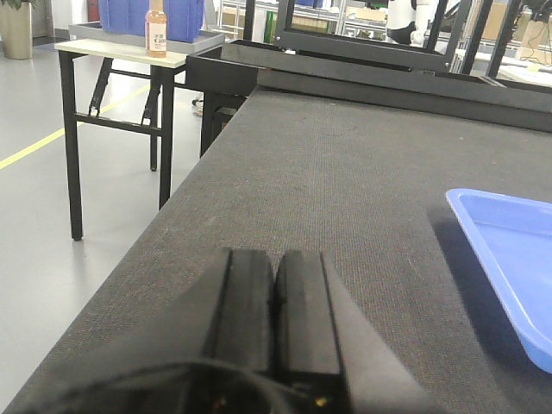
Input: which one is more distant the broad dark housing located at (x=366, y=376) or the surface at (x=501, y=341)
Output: the surface at (x=501, y=341)
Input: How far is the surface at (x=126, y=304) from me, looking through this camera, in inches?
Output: 11.8 inches
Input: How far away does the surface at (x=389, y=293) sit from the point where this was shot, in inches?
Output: 13.8 inches
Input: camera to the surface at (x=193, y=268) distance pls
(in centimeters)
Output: 34.8 centimeters
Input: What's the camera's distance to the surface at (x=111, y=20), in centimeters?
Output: 140.9 centimeters
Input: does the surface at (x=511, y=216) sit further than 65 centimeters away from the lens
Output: nope
